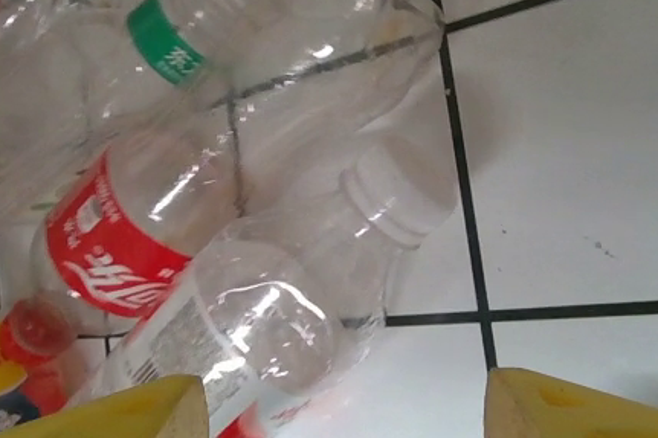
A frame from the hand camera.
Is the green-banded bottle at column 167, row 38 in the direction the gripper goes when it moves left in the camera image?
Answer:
Yes
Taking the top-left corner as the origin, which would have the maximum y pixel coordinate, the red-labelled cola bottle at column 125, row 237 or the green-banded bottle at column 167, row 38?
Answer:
The red-labelled cola bottle
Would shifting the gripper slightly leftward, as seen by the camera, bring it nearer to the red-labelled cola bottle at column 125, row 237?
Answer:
Yes
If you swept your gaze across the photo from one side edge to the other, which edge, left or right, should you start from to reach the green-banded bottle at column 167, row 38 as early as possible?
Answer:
Left
